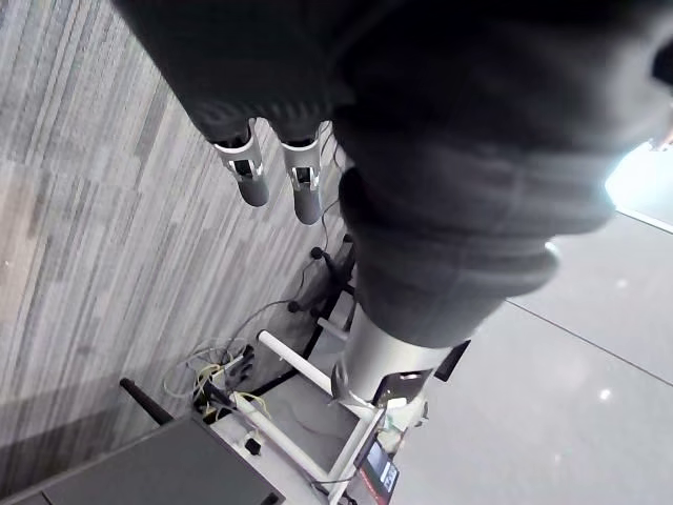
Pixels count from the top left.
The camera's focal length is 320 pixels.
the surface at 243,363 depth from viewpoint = 60in.
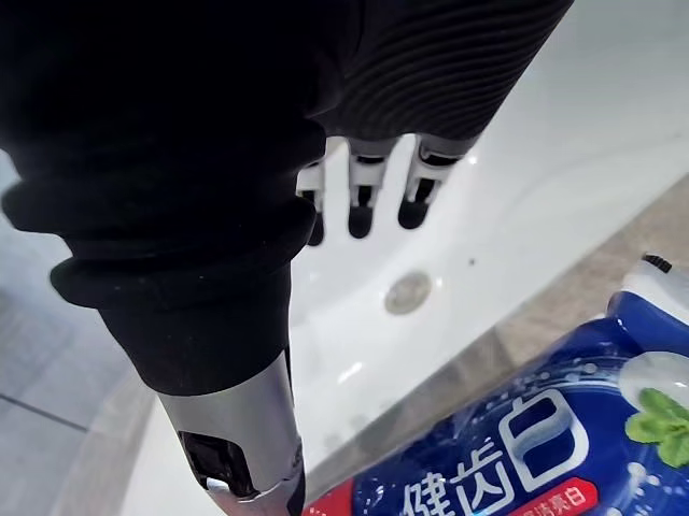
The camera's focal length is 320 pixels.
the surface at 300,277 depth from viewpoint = 15in.
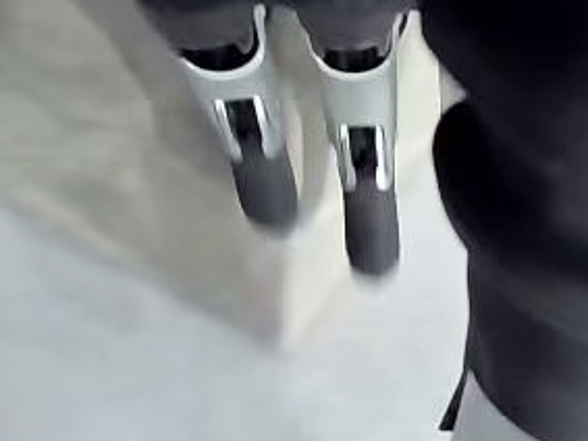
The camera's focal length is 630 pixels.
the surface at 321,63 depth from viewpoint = 5in.
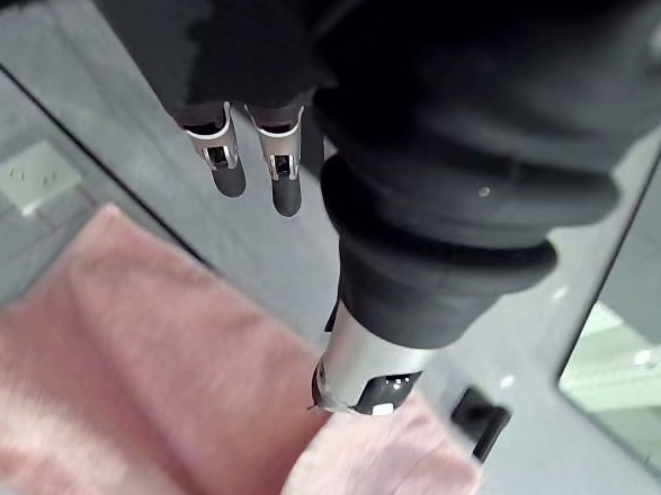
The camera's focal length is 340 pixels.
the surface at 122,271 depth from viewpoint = 15in.
